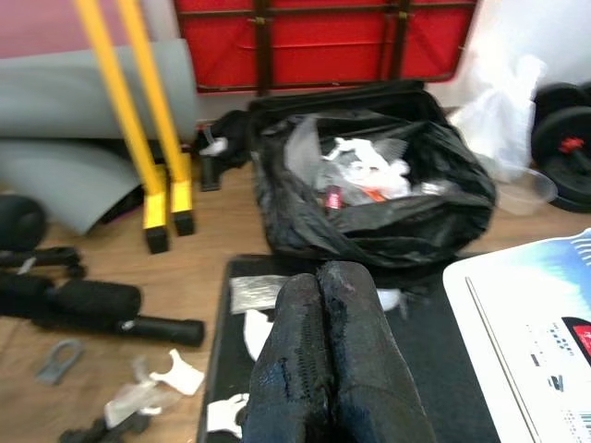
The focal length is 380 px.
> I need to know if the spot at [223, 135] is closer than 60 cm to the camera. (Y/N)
N.
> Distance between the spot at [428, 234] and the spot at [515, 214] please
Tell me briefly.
It comes to 43.3 cm.
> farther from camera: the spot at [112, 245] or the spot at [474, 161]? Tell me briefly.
The spot at [112, 245].
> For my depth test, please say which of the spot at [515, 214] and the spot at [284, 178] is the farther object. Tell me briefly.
The spot at [515, 214] is further.
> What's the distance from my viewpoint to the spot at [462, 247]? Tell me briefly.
Its depth is about 81.8 cm.
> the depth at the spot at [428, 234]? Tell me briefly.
Depth: 78.9 cm.
